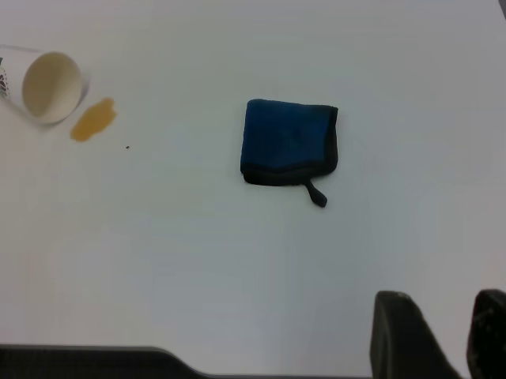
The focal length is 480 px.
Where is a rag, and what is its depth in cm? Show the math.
Pixel: (288, 142)
Edge pixels: (242, 147), (337, 157)
Apparent span = √((337 - 242)² + (157 - 147)²) = 96 px
Actual span ≈ 11.5 cm
Depth = focal length × actual span / apparent span = 480 × 11.5 / 96 = 57.5 cm
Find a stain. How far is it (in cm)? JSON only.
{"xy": [92, 119], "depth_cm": 63.0}
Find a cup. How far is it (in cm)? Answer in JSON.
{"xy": [49, 87], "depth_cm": 62.3}
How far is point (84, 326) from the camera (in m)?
0.49
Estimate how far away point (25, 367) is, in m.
0.46
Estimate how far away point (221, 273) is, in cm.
51.2
